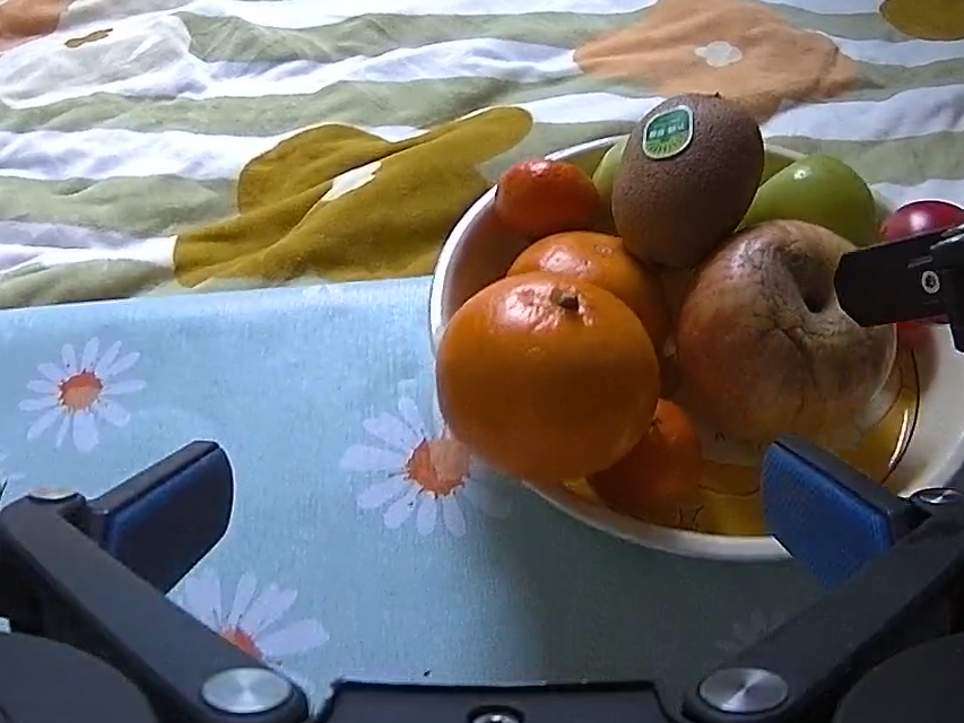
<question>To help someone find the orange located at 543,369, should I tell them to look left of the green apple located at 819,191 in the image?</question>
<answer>yes</answer>
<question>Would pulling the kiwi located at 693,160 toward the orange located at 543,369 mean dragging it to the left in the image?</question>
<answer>yes</answer>
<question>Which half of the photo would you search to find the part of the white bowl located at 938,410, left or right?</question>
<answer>right</answer>
